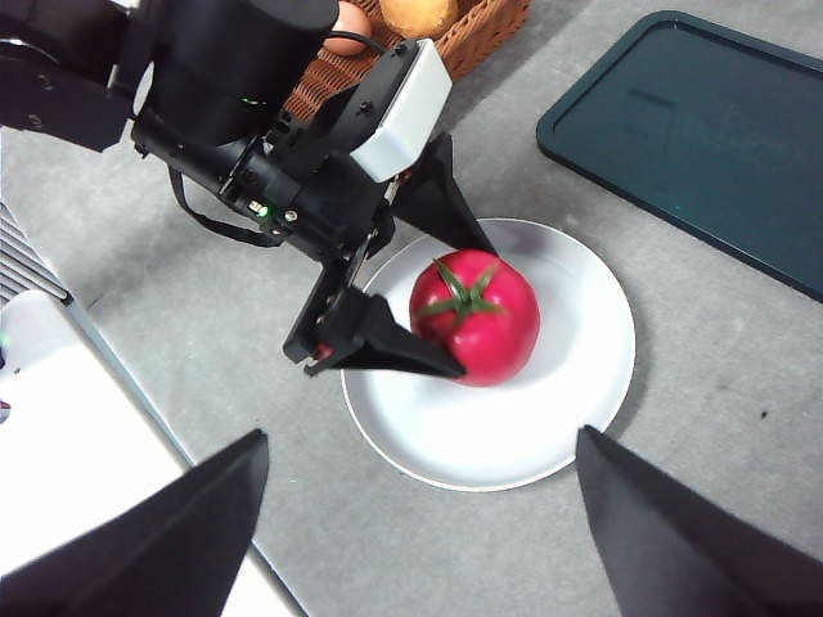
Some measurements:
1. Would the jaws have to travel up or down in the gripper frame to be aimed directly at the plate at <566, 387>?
Down.
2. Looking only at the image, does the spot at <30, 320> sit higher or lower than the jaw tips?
Higher.
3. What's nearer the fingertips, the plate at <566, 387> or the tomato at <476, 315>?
The tomato.
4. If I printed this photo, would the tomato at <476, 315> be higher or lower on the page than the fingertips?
Higher.
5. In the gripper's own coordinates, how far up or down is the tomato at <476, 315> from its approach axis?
4.3 cm down.
